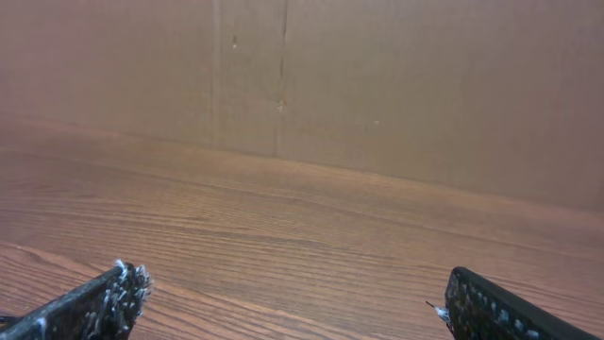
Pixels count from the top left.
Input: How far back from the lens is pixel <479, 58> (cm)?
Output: In this image, the depth of pixel <479, 58> is roughly 51 cm.
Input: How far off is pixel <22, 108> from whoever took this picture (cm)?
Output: Along the camera's viewing axis, pixel <22, 108> is 76 cm out.
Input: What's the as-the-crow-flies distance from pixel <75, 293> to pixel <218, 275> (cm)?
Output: Pixel <75, 293> and pixel <218, 275> sit about 29 cm from each other.
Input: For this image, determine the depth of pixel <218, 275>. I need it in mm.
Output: The camera is separated from pixel <218, 275> by 341 mm.
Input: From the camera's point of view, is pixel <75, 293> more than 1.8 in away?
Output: yes
